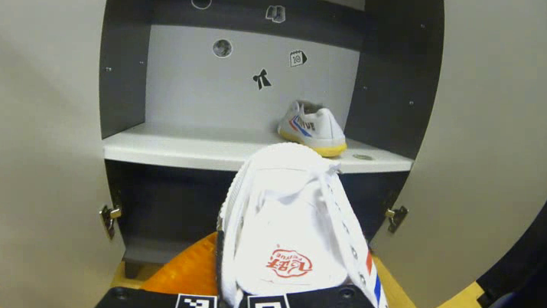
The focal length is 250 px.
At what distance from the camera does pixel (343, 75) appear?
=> About 55.6 cm
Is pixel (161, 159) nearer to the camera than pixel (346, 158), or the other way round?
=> Pixel (161, 159)
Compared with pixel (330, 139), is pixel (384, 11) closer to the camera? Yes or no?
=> No
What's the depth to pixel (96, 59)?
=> About 18.2 cm
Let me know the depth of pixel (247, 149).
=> About 34.6 cm
